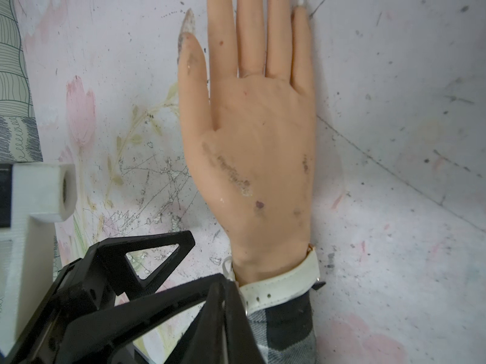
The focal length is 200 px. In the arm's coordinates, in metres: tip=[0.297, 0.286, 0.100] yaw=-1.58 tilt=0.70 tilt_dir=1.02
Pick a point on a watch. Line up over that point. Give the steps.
Watch: pixel (282, 285)
Going straight down, the gripper lands at: (254, 262)
Error right in the picture ≈ 0.014 m
Error up in the picture ≈ -0.013 m
Picture right, in the arm's axes = (cos(yaw), sin(yaw)) = (cos(-1.58), sin(-1.58)) = (-0.009, -1.000)
Picture up, in the arm's axes = (-sin(yaw), cos(yaw)) = (1.000, -0.009)
Move = error right * picture right + error up * picture up = 0.014 * (-0.009, -1.000) + (-0.013) * (1.000, -0.009) = (-0.013, -0.014) m
Goal = tip + move = (0.297, 0.286) + (-0.013, -0.014) = (0.284, 0.272) m
Distance to move = sqrt((-0.013)^2 + (-0.014)^2) = 0.019 m
Lined up before moving (within 0.02 m)? 0.019 < 0.02, so yes
